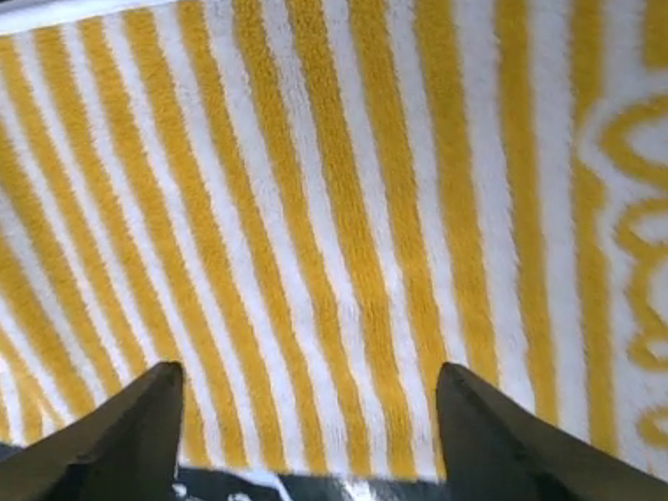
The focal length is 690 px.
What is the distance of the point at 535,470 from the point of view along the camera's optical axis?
8.7 cm

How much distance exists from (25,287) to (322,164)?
0.132 meters

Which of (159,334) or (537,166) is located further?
(159,334)

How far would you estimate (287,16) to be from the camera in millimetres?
177

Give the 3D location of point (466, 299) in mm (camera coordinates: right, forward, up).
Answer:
(39, 204, -15)

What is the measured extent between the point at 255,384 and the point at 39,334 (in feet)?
0.298

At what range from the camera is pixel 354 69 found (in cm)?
17.9

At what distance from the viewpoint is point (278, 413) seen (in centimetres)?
24.9

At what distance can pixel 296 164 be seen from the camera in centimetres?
19.7

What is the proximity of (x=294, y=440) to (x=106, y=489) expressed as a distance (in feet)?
0.554

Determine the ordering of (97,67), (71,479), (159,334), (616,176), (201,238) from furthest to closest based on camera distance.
(159,334) → (201,238) → (97,67) → (616,176) → (71,479)

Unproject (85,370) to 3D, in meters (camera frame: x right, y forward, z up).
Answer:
(-0.099, 0.268, -0.047)

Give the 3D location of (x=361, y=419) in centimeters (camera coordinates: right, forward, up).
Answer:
(0.9, 23.9, -5.9)

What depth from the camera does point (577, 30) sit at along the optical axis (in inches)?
6.32

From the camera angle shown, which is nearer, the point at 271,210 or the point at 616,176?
the point at 616,176

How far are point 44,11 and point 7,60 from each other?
0.074ft

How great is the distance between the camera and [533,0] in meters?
0.160

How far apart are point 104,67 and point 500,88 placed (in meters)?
0.110

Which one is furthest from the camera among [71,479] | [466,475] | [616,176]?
[616,176]

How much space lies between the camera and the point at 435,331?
8.36 inches

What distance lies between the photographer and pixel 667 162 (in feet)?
0.556

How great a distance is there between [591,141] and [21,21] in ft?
0.524

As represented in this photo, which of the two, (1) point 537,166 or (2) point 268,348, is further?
(2) point 268,348
